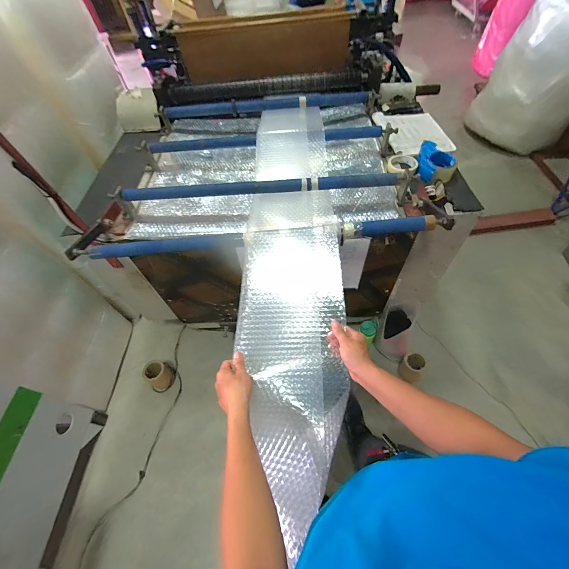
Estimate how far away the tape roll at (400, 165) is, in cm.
97.3
